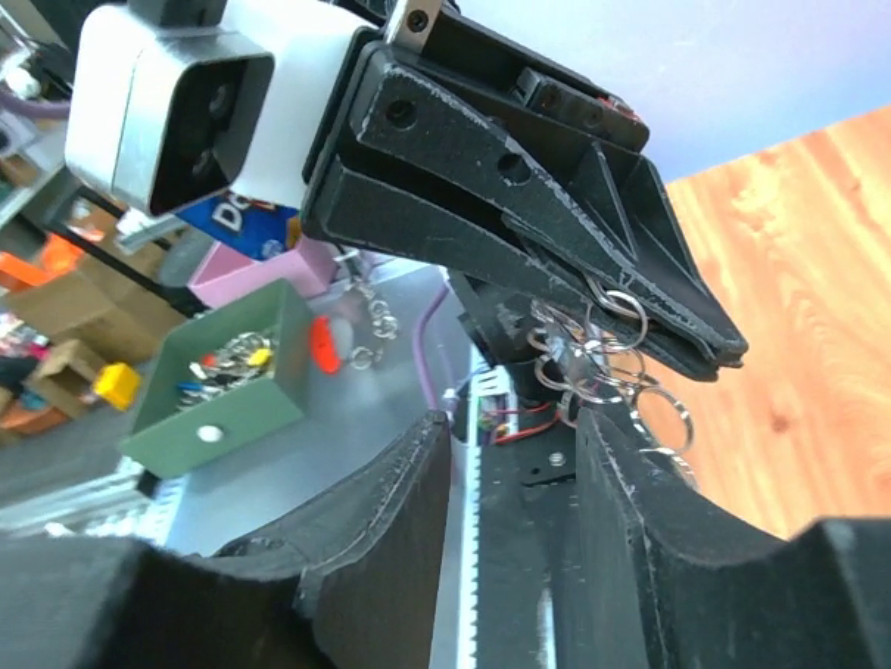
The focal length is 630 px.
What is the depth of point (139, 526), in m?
0.655
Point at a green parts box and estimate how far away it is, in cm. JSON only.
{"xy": [178, 438], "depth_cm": 65.2}
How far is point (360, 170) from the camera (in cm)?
17.2
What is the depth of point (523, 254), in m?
0.183
